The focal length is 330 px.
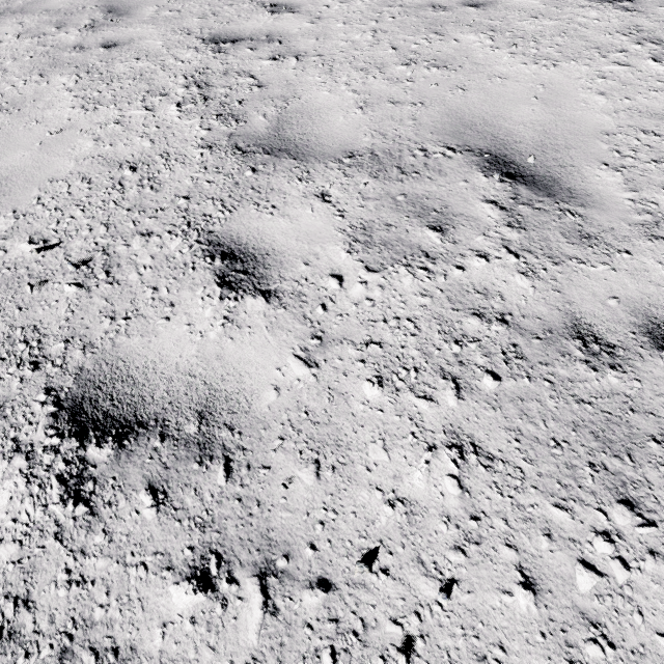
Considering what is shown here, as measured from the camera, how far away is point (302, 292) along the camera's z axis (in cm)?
187

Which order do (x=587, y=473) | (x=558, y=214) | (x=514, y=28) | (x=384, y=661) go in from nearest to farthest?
(x=384, y=661)
(x=587, y=473)
(x=558, y=214)
(x=514, y=28)

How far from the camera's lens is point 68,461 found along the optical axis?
1486 mm

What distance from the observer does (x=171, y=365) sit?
1692 mm

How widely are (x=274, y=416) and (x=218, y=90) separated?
3.13m

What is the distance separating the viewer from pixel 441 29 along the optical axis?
3.35 m

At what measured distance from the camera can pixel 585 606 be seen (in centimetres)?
114

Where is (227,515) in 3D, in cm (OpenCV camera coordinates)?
(-42, 74, 134)

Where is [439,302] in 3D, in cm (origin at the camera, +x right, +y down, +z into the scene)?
(57, -16, 177)

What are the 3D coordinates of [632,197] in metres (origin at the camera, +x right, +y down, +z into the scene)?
(1.86, -0.83, 2.05)

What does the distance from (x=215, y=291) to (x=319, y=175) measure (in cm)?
114

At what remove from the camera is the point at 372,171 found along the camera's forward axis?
234cm

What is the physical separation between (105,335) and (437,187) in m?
2.21

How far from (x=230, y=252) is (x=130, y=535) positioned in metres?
1.51

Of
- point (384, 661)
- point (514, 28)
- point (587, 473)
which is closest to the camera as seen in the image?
point (384, 661)

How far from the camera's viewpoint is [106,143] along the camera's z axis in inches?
109

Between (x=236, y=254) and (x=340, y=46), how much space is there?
2792 mm

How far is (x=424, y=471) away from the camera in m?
1.37

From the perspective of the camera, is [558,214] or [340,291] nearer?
[340,291]

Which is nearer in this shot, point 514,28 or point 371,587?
point 371,587

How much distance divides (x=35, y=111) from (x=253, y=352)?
3.52 meters

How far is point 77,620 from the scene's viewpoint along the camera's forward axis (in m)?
1.21

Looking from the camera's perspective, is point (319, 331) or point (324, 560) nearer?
point (324, 560)
